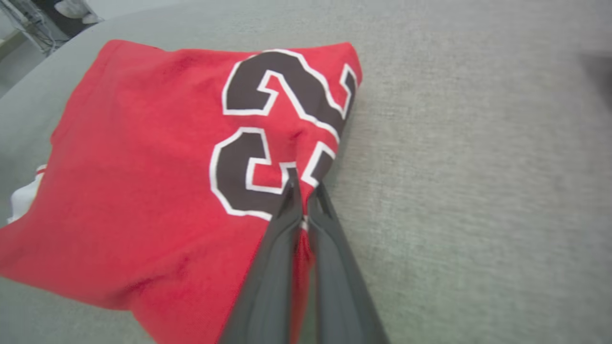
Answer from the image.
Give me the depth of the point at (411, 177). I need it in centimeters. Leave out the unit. 11.7
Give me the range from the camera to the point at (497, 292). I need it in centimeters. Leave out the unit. 8.9
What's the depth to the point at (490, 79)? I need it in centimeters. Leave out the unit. 13.8
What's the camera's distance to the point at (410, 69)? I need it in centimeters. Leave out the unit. 15.4
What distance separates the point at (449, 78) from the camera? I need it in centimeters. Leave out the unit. 14.4
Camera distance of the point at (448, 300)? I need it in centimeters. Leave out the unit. 9.2
